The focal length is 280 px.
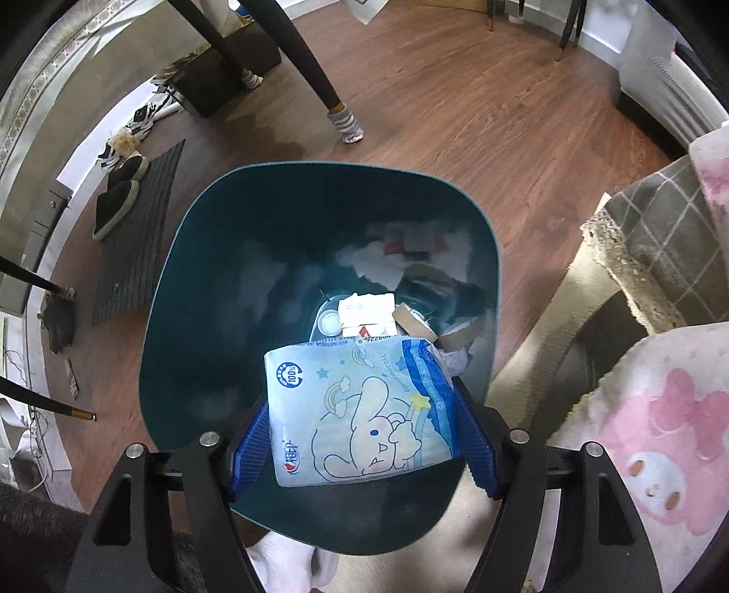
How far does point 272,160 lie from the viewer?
1.786ft

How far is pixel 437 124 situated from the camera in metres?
0.49

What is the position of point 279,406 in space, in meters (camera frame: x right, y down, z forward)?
(-0.032, 0.037, 0.097)

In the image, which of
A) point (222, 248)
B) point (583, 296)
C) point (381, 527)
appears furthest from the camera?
point (583, 296)

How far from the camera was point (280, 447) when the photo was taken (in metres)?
0.09

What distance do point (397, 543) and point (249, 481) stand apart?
90 mm

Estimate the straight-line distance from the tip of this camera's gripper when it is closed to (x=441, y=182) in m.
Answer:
0.12

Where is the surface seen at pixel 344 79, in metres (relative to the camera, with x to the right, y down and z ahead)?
(-0.053, -0.634, 0.584)

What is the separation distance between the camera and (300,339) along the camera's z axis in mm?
412

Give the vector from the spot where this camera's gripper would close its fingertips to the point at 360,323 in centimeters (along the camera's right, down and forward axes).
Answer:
(-0.6, -1.6, 24.9)

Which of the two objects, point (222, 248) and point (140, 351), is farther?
point (140, 351)

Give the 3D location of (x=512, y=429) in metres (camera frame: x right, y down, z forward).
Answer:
(0.048, 0.039, 0.075)

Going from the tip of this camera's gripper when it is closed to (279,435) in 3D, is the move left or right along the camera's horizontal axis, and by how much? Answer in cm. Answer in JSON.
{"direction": "left", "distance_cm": 3.2}

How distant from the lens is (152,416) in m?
0.15

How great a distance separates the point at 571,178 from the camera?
1.353 feet

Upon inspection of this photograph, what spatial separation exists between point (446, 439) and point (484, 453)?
0.081 feet

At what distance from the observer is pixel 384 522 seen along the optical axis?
0.13m

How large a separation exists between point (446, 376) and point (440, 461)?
0.04 metres

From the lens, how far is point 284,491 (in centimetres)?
15.7

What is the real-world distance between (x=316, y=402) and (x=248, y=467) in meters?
0.04

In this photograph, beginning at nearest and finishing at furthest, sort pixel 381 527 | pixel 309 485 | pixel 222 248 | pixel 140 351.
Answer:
pixel 309 485 → pixel 381 527 → pixel 222 248 → pixel 140 351

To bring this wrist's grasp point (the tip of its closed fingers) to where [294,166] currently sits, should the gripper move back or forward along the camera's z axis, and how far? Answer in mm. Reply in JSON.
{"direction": "forward", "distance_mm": 36}

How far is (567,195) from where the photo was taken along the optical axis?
1.336ft

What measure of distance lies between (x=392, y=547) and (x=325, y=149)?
626 mm

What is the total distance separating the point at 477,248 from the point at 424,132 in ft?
1.55

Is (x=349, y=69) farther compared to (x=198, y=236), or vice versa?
(x=349, y=69)

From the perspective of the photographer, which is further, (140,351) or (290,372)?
(140,351)
